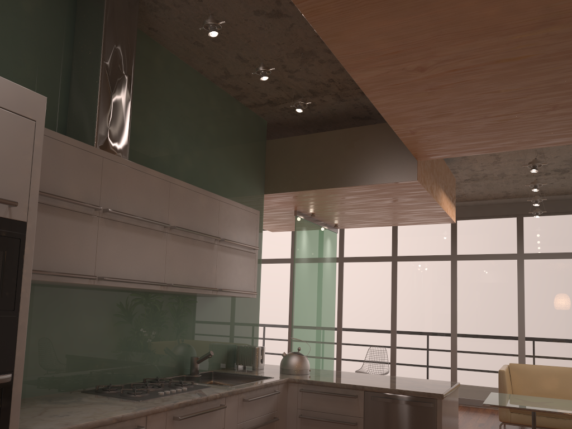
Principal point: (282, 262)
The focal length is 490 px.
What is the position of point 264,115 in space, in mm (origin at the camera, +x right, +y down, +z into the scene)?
(-181, -1490, 5014)

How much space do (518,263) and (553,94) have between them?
215 inches

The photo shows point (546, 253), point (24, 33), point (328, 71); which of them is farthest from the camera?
point (546, 253)

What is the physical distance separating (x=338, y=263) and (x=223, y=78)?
220 inches

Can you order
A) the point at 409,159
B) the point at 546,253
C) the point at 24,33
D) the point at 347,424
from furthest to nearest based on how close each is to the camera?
the point at 546,253 > the point at 409,159 > the point at 347,424 > the point at 24,33

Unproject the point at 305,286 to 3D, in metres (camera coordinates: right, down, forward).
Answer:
(0.28, 0.29, 6.01)

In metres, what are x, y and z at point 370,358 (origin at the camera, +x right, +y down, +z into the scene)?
(1.54, 1.67, 8.59)

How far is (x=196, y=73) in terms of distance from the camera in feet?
13.5

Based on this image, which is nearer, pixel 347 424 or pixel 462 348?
pixel 347 424

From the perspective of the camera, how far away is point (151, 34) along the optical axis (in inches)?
142

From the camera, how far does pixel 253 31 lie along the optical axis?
3.50 meters

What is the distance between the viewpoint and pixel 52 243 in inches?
96.1

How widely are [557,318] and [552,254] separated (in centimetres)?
98

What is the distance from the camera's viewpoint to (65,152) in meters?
2.51

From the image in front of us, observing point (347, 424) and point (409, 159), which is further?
point (409, 159)

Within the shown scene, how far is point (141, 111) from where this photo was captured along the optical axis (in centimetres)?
353

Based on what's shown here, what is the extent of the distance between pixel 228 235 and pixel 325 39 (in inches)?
68.0

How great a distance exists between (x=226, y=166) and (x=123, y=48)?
160 cm

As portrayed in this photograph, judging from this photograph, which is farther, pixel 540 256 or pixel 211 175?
pixel 540 256

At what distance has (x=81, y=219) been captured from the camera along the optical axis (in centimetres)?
259

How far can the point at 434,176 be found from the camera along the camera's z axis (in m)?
5.04

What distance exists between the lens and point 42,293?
2813 millimetres

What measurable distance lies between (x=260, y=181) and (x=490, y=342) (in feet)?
16.8
